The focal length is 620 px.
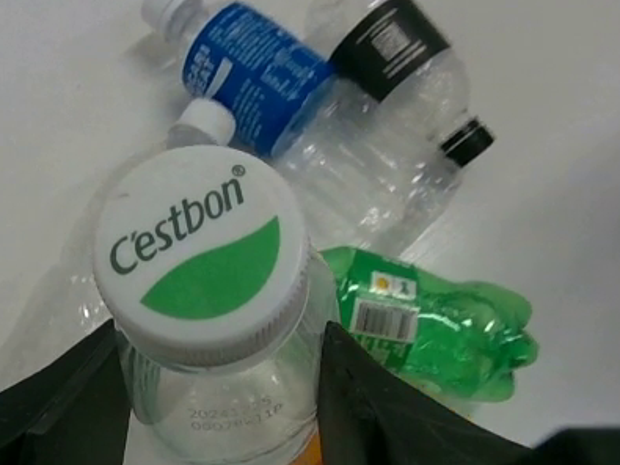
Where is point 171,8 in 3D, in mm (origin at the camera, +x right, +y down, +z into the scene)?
(-80, -130, 355)

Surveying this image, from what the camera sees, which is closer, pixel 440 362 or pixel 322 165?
pixel 440 362

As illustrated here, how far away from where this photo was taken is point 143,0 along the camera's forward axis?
14.43 inches

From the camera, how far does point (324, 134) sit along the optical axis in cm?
39.2

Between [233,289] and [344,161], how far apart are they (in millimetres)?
307

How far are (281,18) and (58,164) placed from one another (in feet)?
0.587

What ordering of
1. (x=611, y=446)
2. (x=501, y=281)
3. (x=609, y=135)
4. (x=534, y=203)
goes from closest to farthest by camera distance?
(x=611, y=446)
(x=501, y=281)
(x=534, y=203)
(x=609, y=135)

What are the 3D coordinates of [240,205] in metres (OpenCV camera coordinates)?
(-0.010, -0.004, 0.092)

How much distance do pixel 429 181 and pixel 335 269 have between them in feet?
0.402

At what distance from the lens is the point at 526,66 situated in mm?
446

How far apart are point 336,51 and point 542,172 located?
157 mm

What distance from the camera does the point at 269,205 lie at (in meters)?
0.092

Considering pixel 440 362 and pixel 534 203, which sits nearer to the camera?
pixel 440 362

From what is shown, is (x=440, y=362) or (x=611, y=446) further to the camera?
(x=440, y=362)

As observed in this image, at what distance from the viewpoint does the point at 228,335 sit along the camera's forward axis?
0.086 m

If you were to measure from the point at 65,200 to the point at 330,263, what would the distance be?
159 mm

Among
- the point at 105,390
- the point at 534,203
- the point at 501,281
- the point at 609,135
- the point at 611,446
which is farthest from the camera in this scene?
the point at 609,135

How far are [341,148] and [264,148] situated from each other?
6.2 cm

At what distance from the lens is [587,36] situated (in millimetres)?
467

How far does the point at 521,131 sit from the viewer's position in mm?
424

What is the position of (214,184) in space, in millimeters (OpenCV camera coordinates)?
(-15, -7, 93)

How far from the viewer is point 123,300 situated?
0.086 meters

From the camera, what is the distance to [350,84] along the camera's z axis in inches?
14.70
